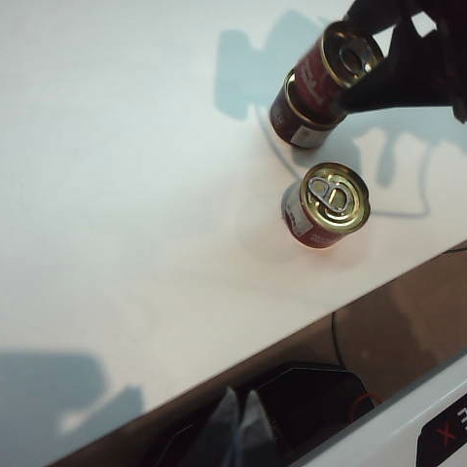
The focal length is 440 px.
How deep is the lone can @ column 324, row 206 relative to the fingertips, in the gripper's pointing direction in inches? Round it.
8
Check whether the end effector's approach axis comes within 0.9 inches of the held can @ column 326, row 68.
nope
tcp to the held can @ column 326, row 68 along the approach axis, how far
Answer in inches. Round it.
9
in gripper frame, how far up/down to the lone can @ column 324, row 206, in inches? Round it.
down: 2
